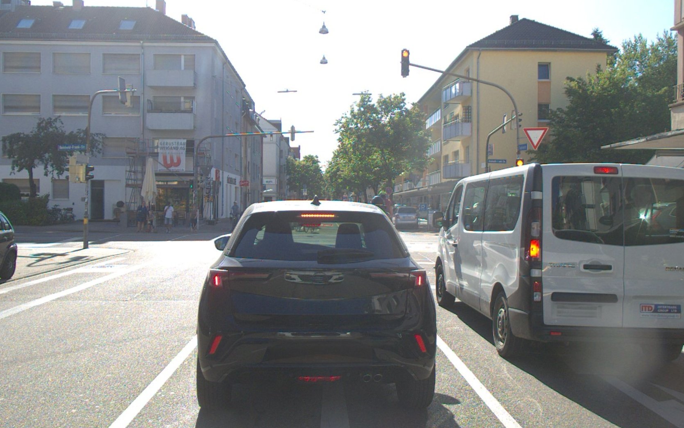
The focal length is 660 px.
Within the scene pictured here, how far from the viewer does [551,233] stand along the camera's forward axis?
20.6ft

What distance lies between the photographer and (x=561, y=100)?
4730cm

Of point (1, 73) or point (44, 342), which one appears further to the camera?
point (1, 73)

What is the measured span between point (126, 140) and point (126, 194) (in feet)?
12.1

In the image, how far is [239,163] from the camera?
62332 mm

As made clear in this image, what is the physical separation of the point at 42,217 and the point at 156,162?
858cm

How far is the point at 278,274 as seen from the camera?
4.50 metres

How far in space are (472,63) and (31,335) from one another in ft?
142

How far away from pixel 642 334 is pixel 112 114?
4530cm

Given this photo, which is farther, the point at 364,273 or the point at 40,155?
the point at 40,155

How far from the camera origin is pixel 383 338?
4625mm

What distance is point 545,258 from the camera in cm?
623

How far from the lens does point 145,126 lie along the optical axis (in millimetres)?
46433

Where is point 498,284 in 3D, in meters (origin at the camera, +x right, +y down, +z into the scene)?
(1.71, 0.73, 7.28)

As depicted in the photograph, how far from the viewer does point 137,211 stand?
4398 cm

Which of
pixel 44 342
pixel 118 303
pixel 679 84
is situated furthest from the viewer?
pixel 679 84

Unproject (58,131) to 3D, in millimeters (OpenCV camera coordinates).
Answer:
(-17501, -4885, 40796)

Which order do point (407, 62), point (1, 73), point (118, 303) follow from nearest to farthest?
point (118, 303), point (407, 62), point (1, 73)

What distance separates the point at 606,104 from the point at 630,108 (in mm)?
1458

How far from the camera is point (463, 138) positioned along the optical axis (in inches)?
1986

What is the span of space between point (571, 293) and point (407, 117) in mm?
50640

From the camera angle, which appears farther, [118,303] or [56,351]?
[118,303]

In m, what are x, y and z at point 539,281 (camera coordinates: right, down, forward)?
(1.83, 0.59, 6.15)
